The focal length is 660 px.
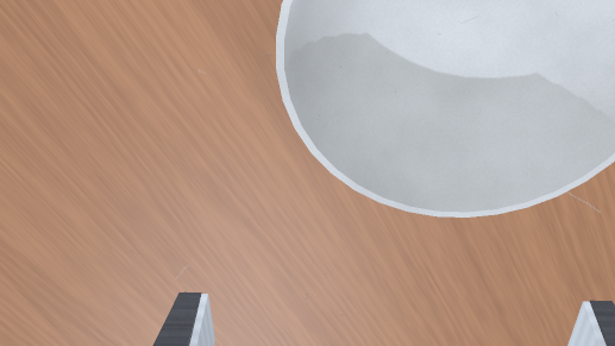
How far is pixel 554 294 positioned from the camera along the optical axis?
35.7cm

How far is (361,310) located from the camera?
1.216ft

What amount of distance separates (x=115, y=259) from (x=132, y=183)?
2.11 inches

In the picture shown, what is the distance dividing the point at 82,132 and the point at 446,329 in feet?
0.733

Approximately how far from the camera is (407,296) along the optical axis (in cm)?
36.2

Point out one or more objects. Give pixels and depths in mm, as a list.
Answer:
- bowl [479,68]: 274 mm

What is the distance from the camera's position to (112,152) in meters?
0.313

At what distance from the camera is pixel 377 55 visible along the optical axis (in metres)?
0.272

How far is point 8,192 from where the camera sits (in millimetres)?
329

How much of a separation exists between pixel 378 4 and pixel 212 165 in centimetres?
11.1

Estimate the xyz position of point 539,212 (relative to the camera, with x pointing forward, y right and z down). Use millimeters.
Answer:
(324, 114, 19)

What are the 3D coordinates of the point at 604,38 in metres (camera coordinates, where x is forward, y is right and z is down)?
(0.254, 0.116, -0.052)

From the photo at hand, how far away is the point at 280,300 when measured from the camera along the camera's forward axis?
36.8 centimetres

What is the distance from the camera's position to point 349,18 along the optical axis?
25.9 cm

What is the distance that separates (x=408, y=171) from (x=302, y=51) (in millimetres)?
72
